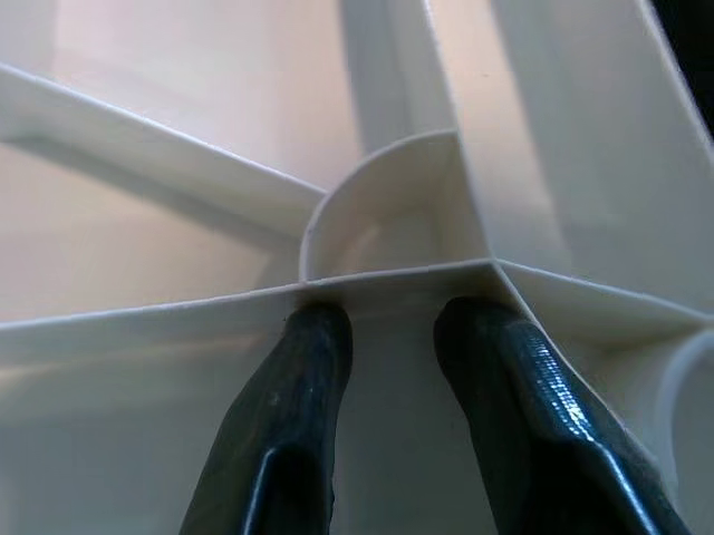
**Estimate, in the real 3D scene, the distance from the point at (x=396, y=283) to the point at (x=182, y=377).
1) 81 mm 2) 51 mm**
2

**Estimate, in the real 3D scene, the distance from the point at (x=7, y=67) to the point at (x=666, y=324).
1) 598 mm 2) 1182 mm 3) 302 mm 4) 153 mm**
4

**Estimate, in the real 3D scene, the distance from the point at (x=183, y=106) to the point at (x=49, y=230).
1) 12 mm 2) 24 mm 3) 90 mm 4) 46 mm**
4

**Camera distance of the point at (x=396, y=283)?
1) 44 mm 2) 198 mm 3) 93 mm**
3

**From the camera, how far is the point at (x=666, y=324)?
1) 238 mm 2) 147 mm 3) 90 mm 4) 56 mm**
3

